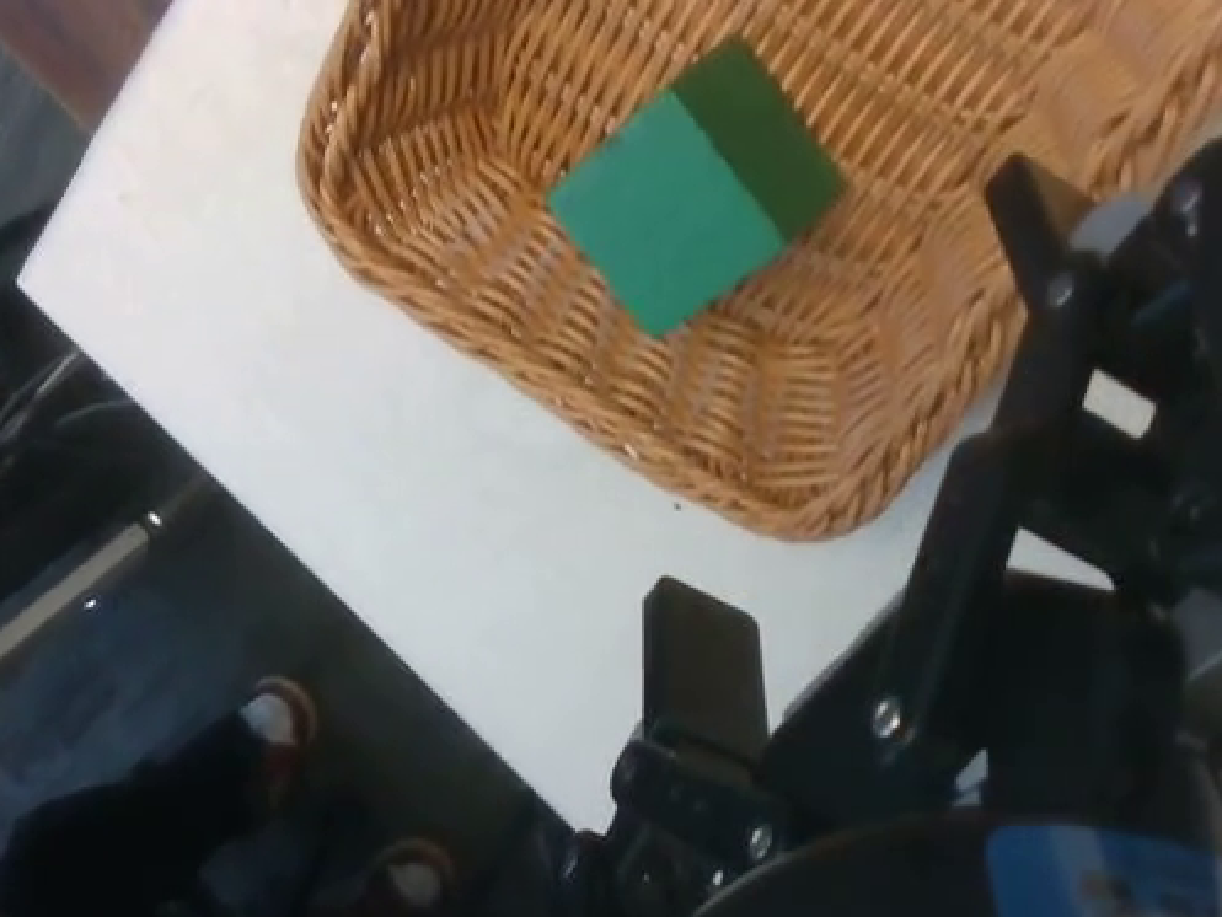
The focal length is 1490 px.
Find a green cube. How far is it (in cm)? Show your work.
Position in the image: (692, 190)
Endpoints: (596, 270), (795, 113)
Apparent size = √((795 - 596)² + (270 - 113)²) = 253 px
Actual size ≈ 6.8 cm
Depth = focal length × actual size / apparent size = 1490 × 6.8 / 253 = 40.0 cm
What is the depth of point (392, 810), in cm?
201.7
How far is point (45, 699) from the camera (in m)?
2.20
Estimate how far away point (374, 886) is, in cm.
204.8
